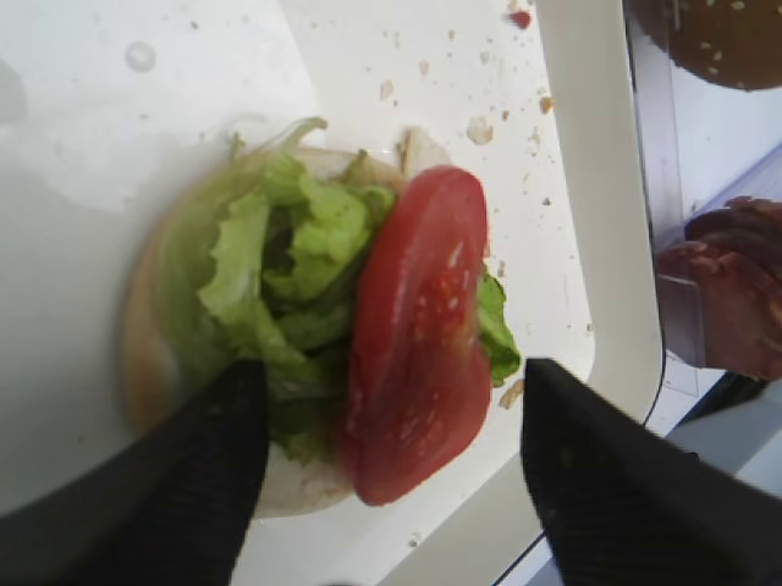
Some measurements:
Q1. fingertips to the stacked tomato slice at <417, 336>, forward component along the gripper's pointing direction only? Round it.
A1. 1 cm.

